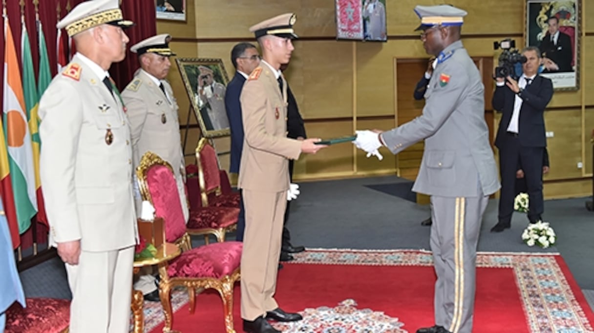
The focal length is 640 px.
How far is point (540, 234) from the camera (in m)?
5.242
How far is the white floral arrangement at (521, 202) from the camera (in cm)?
649.2
